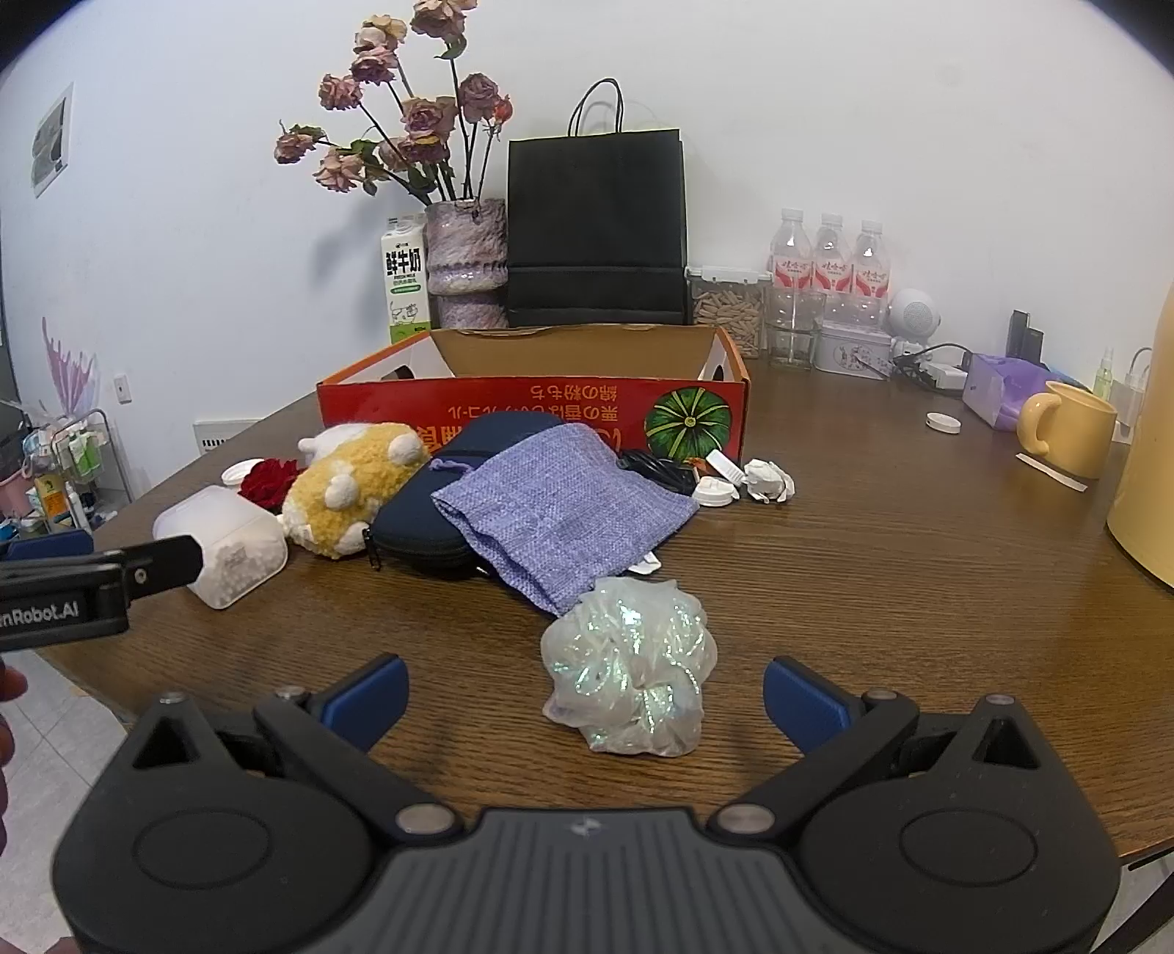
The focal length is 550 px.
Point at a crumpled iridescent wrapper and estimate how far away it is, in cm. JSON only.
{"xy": [632, 672], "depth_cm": 17.0}
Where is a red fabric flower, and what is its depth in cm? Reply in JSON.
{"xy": [268, 481], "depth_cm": 33.6}
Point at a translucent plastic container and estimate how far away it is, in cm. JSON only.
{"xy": [224, 540], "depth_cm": 25.7}
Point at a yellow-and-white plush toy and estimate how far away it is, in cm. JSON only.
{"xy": [353, 478], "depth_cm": 29.2}
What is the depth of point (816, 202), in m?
0.67
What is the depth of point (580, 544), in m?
0.27
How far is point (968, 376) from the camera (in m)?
0.56
